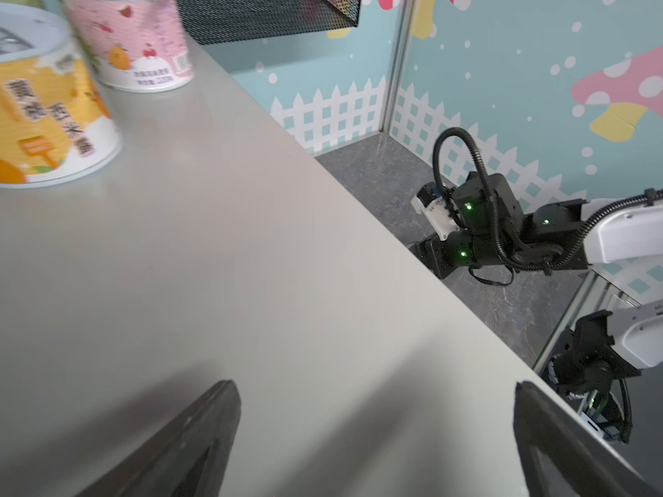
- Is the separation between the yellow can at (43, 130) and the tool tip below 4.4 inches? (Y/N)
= N
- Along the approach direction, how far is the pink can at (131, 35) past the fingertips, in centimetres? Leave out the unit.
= 18.7
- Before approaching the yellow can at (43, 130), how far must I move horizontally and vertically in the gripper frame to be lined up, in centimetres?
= 17.1 left; 7.0 up
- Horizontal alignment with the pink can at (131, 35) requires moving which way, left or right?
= left
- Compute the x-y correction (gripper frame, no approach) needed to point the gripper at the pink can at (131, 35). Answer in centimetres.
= 17.6 left; 12.2 up
